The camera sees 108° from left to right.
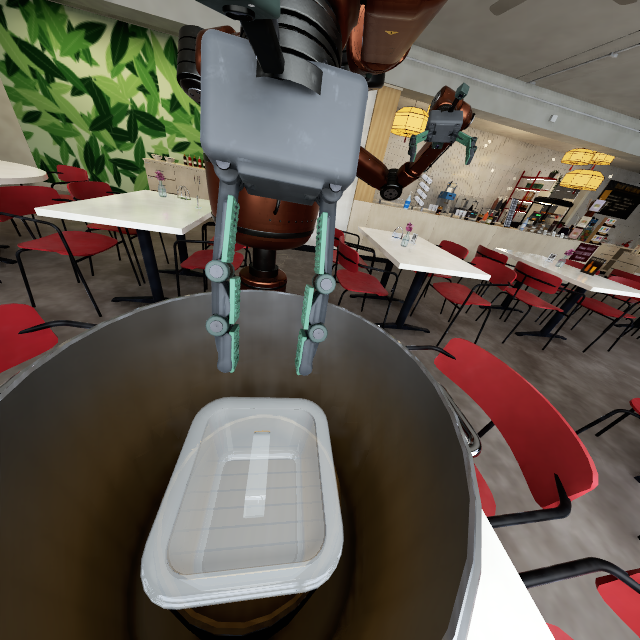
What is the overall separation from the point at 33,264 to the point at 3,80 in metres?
4.485

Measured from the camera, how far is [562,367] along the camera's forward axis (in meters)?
2.244

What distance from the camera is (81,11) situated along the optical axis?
3469 millimetres

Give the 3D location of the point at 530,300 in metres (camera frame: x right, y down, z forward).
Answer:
(2.155, -0.200, 2.348)

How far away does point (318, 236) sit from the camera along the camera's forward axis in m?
0.176

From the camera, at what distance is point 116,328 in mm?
197

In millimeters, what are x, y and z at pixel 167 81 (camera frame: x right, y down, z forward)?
(-2634, -4120, 3963)

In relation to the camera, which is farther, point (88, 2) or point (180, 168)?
point (180, 168)

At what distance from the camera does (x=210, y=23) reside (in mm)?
2457

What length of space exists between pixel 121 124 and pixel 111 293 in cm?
439.0

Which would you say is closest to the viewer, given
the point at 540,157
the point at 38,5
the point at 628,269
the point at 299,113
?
the point at 299,113

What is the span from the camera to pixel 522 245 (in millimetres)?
4332

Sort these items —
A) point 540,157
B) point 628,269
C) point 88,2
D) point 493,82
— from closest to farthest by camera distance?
point 88,2, point 493,82, point 540,157, point 628,269

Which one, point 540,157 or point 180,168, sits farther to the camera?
point 540,157

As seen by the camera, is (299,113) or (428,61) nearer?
(299,113)

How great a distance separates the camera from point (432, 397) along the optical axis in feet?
0.637

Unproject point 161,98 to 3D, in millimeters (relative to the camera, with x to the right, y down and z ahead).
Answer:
(-2811, -3928, 4068)

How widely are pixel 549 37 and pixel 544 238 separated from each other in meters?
3.145

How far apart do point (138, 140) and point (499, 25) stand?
5.608m

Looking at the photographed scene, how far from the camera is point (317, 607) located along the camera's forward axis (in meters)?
0.273

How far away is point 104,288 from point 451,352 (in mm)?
2725

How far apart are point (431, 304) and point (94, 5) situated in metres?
4.998

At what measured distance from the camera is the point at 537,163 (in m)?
5.829
